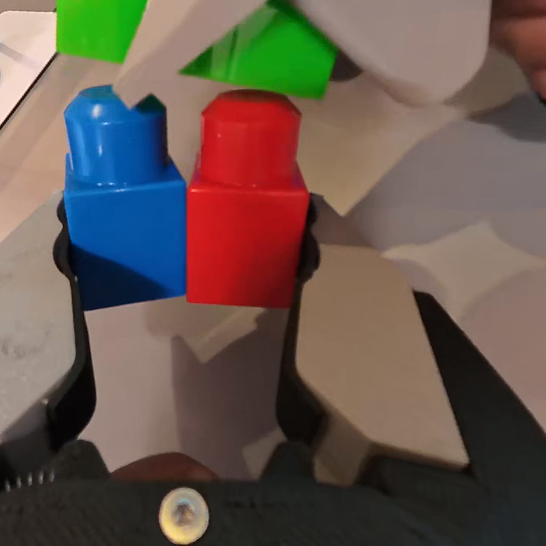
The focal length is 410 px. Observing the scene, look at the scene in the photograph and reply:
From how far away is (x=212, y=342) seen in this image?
0.616 feet

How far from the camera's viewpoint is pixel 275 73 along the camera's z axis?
92mm

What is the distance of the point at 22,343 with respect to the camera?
0.07 metres

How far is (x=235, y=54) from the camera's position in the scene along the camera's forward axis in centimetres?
8.8

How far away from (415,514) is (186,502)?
3.0 centimetres

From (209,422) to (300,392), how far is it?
0.373 ft

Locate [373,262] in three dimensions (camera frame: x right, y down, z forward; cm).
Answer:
(2.2, -0.3, 10.5)

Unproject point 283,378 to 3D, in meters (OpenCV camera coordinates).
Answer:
(0.001, 0.019, 0.079)

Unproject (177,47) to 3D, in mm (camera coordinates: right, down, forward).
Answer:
(-19, -45, 74)

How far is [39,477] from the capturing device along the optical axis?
67 millimetres

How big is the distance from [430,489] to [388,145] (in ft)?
0.54

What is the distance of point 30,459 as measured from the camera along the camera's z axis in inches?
2.48

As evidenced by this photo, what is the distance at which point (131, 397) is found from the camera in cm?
18.8

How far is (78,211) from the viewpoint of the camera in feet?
0.31

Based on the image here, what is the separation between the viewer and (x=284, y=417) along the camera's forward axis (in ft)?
0.27
